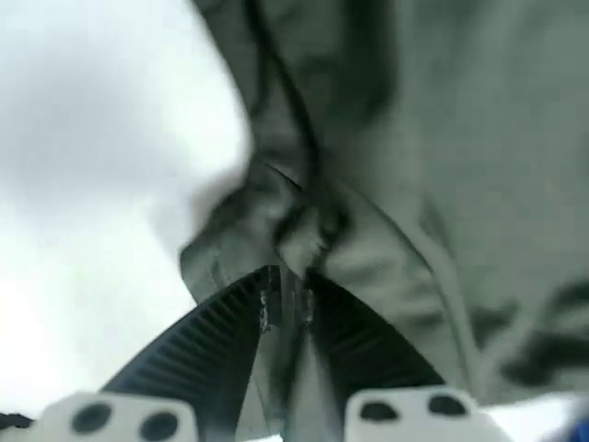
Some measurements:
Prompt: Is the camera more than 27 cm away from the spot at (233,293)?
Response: No

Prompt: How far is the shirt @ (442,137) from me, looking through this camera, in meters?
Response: Looks like 0.140 m.

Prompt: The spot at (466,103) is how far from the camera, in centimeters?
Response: 13.8 cm or so.

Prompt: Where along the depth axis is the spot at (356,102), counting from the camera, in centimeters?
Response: Maybe 13.1 cm.

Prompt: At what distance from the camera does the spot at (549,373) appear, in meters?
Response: The depth is 0.173 m.

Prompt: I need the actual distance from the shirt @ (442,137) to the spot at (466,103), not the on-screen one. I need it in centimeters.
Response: Best guess: 1.3 cm.

